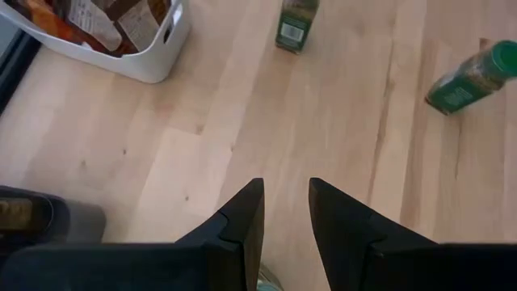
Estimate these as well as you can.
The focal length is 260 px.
> To carry something from the green lid over to the green-lidded spice jar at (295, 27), which direction in the camera image does the arm travel, right or left?
left
> If the picture were mirrored vertically, on which side of the green-lidded spice jar would the green lid show up, right or left?
right
